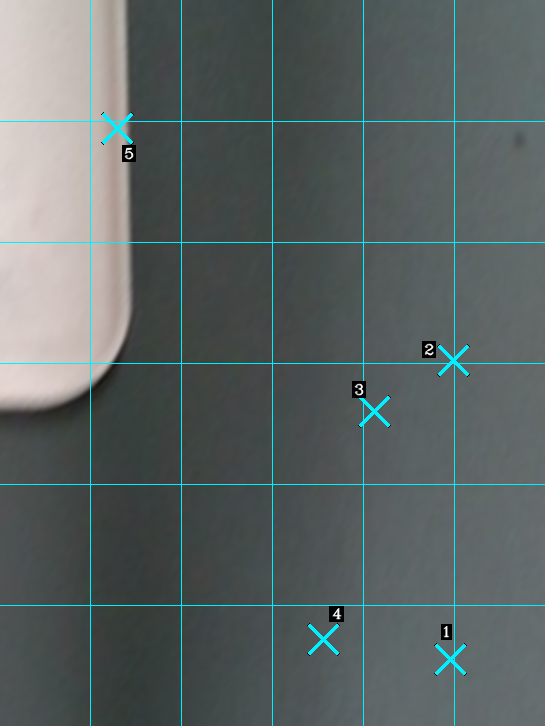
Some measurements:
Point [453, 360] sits 0.422 metres from the camera.
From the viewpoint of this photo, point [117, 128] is 0.400 metres away.
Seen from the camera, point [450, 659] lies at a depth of 0.420 metres.
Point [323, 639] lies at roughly 0.410 metres from the camera.
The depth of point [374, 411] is 0.416 metres.
